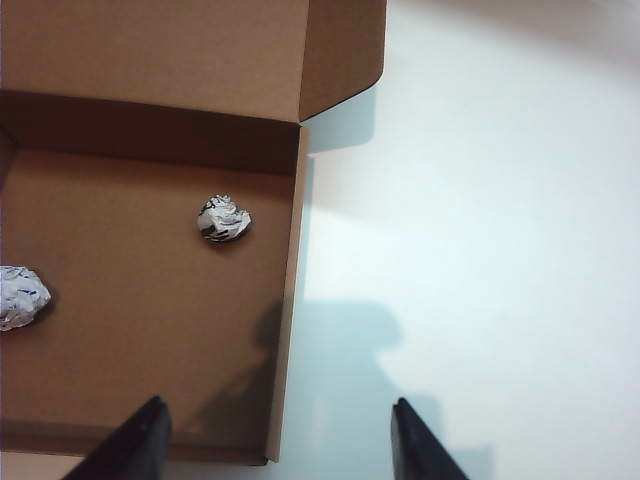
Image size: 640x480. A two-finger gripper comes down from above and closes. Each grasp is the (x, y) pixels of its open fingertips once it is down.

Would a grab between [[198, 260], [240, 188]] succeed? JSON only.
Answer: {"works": true}

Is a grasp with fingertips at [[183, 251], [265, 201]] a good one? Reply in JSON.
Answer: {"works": false, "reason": "blocked"}

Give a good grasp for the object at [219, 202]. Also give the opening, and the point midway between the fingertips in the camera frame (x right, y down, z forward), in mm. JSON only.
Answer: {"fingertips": [[207, 255], [242, 197]], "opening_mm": 47, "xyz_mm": [-67, -9, 303]}

